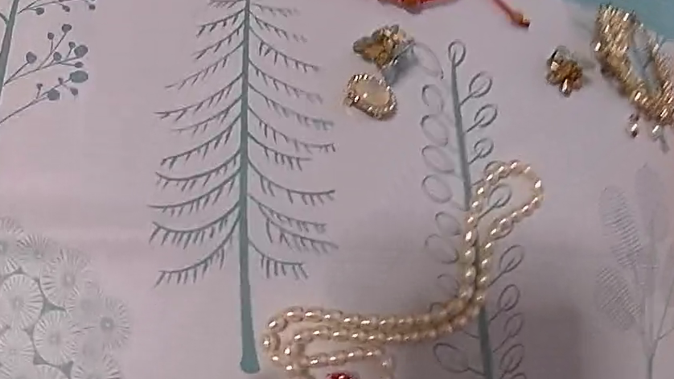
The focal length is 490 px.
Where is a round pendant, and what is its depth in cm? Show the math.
Pixel: (366, 92)
Edges: (346, 84), (395, 106)
Span in pixels = √((395 − 346)² + (106 − 84)²) = 54 px
Actual span ≈ 2.0 cm
Distance from the camera = focal length × actual span / span in pixels = 490 × 2.0 / 54 = 18.1 cm
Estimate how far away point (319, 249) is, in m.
0.168
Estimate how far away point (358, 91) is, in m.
0.177
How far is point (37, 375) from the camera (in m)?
0.137
